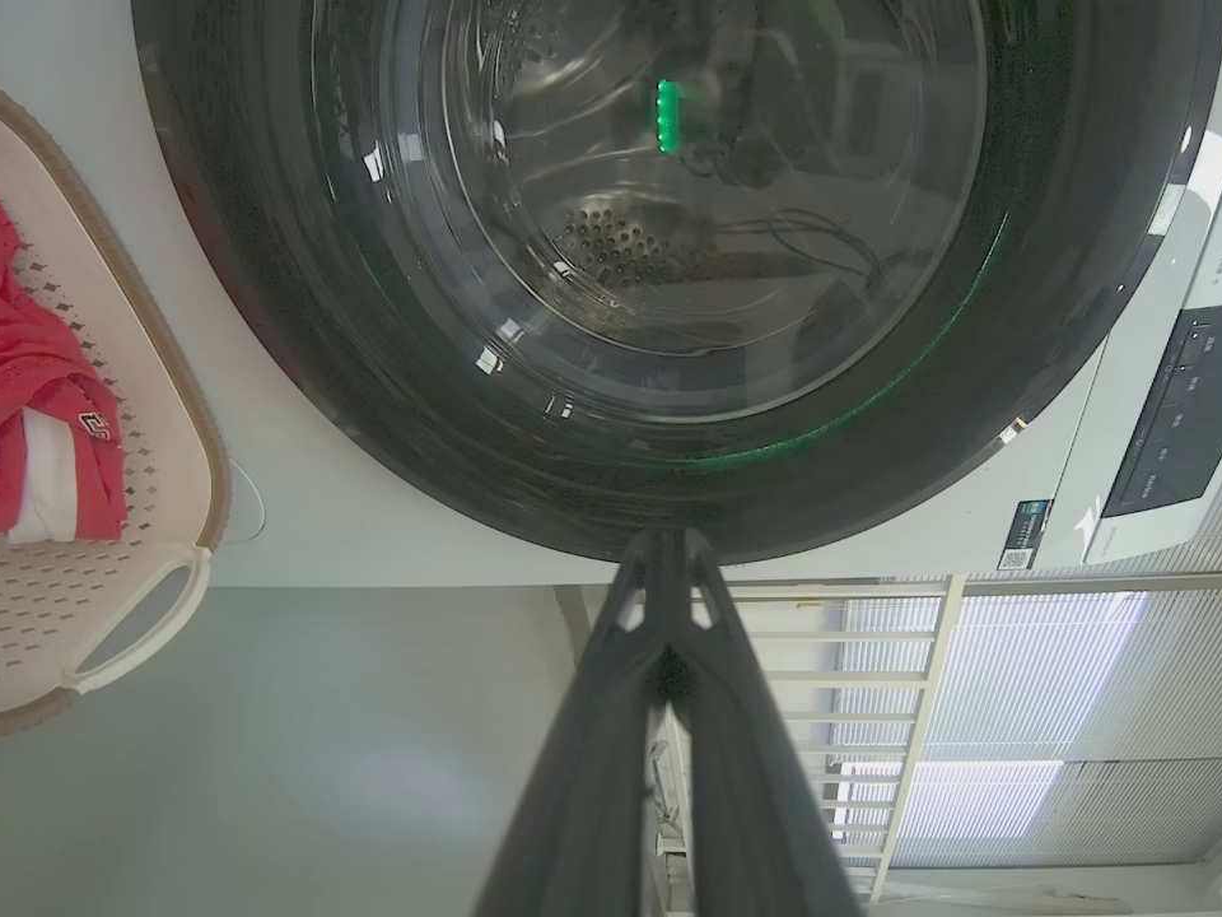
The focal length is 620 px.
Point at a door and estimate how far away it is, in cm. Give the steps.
Pixel: (1062, 254)
Edges: (222, 282), (1122, 282)
Size in pixels = 1122 - 222 = 900 px
Real size ≈ 46.4 cm
Depth = focal length × real size / size in pixels = 620 × 46.4 / 900 = 32.0 cm
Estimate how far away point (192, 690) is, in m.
0.593
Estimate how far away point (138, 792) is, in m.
0.524
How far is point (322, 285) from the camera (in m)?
0.331
